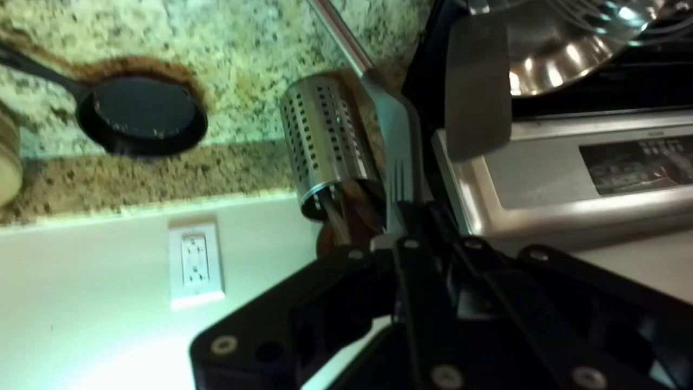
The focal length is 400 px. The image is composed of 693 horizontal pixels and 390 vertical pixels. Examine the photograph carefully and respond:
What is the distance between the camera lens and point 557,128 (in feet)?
1.974

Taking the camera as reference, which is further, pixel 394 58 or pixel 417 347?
pixel 394 58

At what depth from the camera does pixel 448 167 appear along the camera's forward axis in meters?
0.544

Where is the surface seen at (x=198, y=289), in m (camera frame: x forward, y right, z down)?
(0.546, -0.206, 0.129)

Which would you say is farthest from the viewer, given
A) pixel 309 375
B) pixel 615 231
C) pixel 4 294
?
pixel 615 231

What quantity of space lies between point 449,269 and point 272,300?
6.3 cm

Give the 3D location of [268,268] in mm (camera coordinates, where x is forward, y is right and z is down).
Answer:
(583, -118, 107)

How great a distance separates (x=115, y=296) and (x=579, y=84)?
2.685ft

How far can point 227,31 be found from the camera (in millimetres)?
485

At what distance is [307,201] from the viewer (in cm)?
53.7

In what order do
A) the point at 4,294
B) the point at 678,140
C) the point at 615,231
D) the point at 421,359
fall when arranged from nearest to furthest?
the point at 421,359, the point at 4,294, the point at 615,231, the point at 678,140

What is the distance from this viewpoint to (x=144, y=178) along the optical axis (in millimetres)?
598

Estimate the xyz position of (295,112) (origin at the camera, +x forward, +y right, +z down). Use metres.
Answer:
(0.560, -0.076, -0.117)

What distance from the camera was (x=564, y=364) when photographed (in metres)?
0.072

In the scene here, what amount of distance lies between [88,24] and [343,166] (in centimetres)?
32.5

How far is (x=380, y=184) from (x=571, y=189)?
274 millimetres

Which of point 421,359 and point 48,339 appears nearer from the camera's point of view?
point 421,359

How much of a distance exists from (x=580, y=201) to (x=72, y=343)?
0.694m

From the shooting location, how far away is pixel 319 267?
0.375 ft

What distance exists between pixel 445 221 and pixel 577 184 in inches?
19.89

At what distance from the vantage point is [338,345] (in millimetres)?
116

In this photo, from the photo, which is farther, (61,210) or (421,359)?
(61,210)

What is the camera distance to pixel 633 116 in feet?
2.159
